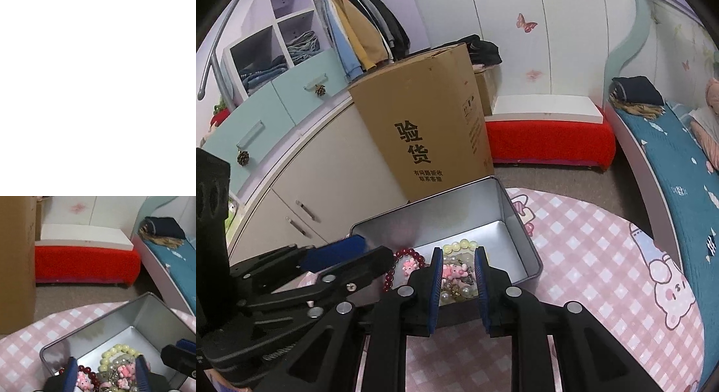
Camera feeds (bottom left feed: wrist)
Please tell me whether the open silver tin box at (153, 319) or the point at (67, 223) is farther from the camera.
point at (67, 223)
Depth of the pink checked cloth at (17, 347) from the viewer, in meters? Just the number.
0.188
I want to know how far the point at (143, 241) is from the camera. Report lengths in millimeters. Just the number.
1286
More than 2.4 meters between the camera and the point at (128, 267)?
No.
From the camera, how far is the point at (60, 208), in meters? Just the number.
1.216
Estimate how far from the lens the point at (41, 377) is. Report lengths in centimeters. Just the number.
16.8
